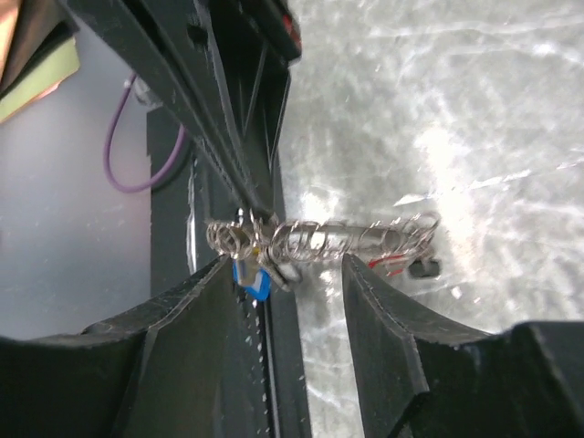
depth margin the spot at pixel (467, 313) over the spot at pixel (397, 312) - 0.191 meters
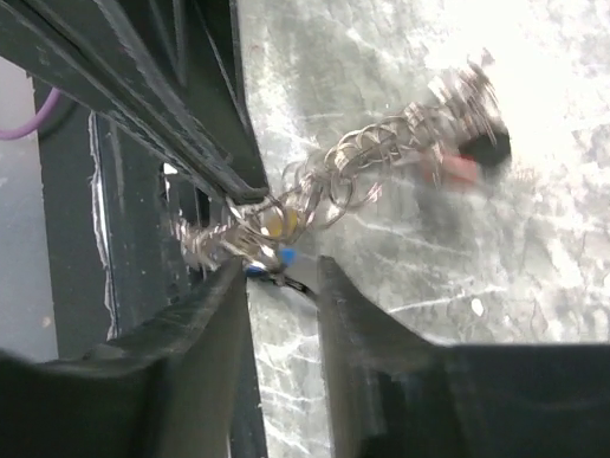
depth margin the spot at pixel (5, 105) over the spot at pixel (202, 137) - 0.244 meters
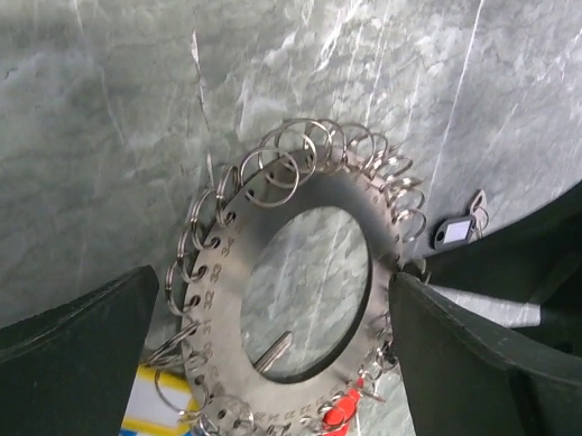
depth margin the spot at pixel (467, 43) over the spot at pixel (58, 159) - 0.129 meters
